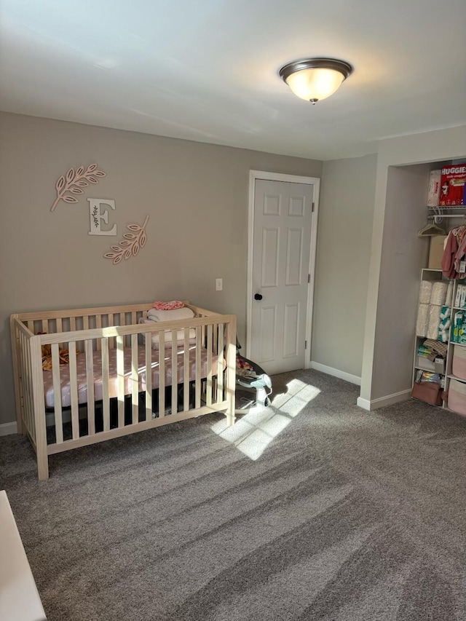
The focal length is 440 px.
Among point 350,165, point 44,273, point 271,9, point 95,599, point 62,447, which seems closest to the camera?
point 271,9

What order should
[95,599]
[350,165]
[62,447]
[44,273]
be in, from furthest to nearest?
[350,165]
[44,273]
[62,447]
[95,599]

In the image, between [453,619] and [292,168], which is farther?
[292,168]

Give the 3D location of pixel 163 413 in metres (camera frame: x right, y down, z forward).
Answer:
(-0.49, 0.72, 3.05)

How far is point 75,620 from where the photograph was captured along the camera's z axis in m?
1.70

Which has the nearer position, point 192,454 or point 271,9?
point 271,9

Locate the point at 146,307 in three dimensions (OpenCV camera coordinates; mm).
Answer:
(-715, -24, 3611)

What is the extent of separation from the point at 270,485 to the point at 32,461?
1.53m

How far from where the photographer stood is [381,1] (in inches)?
57.1

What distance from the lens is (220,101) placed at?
8.41ft

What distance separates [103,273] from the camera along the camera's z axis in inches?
135

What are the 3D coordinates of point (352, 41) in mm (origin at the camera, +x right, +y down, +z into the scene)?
(477, -1074, 1737)

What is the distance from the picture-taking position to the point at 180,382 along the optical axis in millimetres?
3170

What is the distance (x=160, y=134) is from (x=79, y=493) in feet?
8.70

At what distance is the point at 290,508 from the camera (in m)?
2.40

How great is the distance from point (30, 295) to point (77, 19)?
201 cm

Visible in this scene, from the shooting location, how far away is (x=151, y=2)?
4.88 feet

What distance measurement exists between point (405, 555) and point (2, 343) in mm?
2790

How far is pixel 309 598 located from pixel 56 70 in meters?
2.67

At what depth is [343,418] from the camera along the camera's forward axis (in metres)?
3.57

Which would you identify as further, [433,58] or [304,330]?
[304,330]

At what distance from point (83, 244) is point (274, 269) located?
1922mm

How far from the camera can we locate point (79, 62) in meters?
2.02
